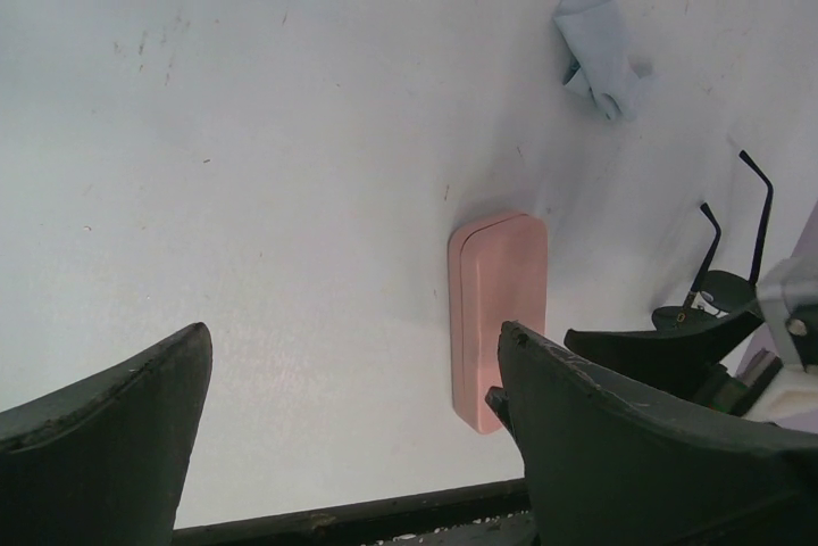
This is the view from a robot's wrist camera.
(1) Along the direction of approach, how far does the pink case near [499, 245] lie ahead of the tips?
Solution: about 13.0 centimeters
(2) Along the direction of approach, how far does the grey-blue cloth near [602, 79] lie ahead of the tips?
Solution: about 22.9 centimeters
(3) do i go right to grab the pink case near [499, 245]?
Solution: yes
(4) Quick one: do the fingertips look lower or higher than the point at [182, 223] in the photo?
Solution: lower
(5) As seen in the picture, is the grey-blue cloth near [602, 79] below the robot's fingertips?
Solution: no
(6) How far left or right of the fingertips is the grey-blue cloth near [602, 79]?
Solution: right by 16.7 centimeters
